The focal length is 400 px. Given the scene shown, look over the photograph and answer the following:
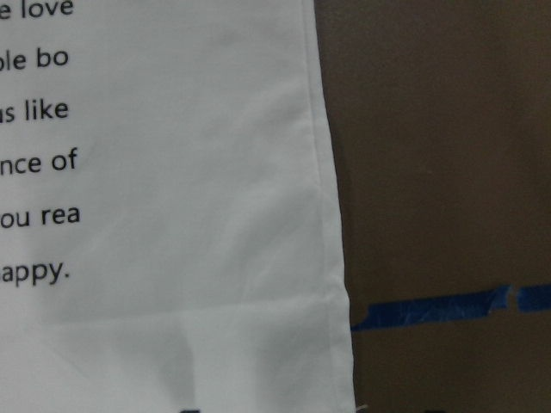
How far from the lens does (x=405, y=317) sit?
0.161 metres

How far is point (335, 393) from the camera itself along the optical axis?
159 mm

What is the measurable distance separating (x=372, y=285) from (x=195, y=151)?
0.091 metres

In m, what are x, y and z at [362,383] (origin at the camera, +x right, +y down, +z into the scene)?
(0.034, 0.072, 0.160)

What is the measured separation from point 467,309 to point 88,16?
20.0 cm

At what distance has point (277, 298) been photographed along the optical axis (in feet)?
0.530

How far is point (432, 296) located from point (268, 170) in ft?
0.275

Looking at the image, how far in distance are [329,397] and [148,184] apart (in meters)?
0.114

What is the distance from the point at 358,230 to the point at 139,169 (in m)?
0.095

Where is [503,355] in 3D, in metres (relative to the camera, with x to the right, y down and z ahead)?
(0.091, 0.060, 0.159)

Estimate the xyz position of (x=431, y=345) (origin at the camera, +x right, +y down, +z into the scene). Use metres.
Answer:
(0.062, 0.056, 0.160)

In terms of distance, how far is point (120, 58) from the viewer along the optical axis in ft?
0.555

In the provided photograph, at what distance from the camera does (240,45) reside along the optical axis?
0.550 feet

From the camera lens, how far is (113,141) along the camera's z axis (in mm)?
168

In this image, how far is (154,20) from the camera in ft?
0.556

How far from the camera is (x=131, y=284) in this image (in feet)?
0.538

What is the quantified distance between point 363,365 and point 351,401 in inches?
0.58

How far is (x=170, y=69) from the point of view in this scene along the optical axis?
0.552 feet
